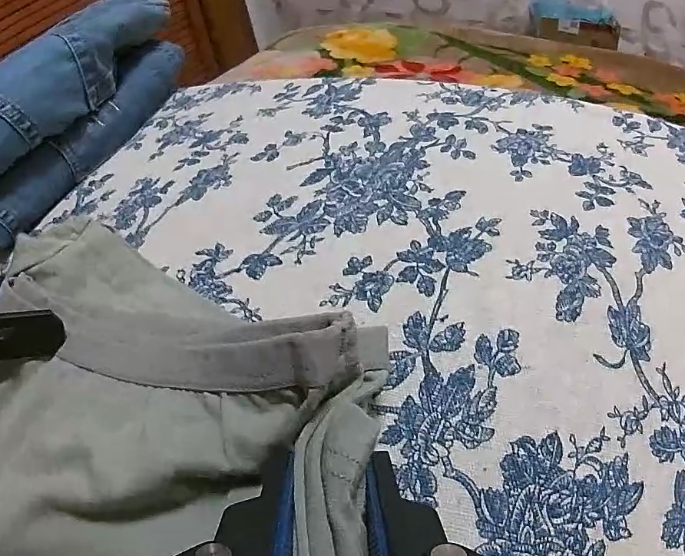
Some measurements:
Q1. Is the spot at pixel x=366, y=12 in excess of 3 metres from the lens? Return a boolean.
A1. false

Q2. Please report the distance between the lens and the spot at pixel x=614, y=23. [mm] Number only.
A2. 1335

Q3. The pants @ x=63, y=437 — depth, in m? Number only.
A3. 0.136

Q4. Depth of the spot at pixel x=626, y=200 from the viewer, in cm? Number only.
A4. 19.6

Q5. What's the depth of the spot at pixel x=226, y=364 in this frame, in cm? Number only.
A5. 14.0

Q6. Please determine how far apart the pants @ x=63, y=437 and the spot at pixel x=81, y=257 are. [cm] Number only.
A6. 9.4

